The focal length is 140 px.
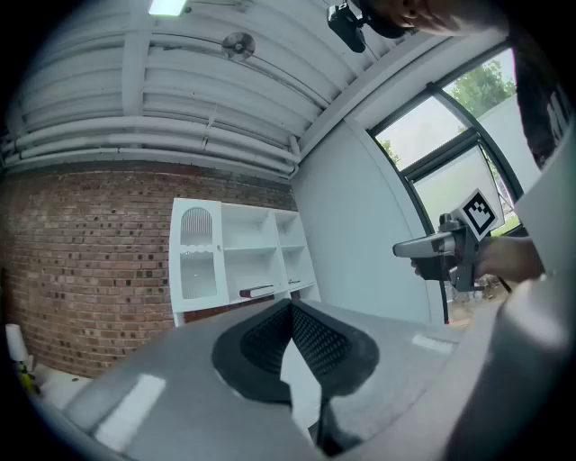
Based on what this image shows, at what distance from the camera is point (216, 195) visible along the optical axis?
1164 millimetres

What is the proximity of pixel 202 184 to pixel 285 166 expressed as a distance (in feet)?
2.906

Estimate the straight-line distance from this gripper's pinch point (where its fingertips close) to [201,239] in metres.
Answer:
0.779

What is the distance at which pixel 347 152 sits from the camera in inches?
46.04

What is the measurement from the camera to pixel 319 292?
1.355m

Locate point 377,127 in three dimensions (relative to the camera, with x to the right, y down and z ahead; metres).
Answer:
(0.993, -1.166, 1.155)

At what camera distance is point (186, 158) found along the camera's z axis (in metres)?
1.051

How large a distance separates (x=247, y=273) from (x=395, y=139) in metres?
1.938

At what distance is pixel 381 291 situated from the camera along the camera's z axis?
892 mm

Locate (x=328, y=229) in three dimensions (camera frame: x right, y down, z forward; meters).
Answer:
(0.394, -0.012, 1.329)

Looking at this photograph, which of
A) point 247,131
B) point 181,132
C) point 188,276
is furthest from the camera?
point 247,131

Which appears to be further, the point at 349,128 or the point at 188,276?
the point at 349,128

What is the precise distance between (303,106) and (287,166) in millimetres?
688

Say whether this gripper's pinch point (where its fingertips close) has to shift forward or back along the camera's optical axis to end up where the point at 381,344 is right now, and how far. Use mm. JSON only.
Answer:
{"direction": "back", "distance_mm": 69}

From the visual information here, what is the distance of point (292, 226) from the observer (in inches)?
50.85

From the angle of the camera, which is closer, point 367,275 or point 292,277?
point 367,275

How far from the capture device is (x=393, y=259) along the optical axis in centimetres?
85.0

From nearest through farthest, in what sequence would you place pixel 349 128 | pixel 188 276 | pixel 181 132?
pixel 188 276, pixel 181 132, pixel 349 128

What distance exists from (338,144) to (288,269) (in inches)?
54.06

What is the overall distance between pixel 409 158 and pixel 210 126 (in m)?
1.795

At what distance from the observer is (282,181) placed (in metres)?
1.787

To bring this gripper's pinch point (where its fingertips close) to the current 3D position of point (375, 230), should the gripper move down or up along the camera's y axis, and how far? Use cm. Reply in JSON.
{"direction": "up", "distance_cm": 4.9}

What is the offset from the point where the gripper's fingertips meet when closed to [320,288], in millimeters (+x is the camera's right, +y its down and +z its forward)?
(322, 563, 1242)

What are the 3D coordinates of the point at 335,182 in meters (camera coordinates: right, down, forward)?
(0.460, -0.485, 1.288)

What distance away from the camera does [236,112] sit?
1.067 meters

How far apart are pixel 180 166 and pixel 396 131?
223.8cm

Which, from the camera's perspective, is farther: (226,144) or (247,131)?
(247,131)
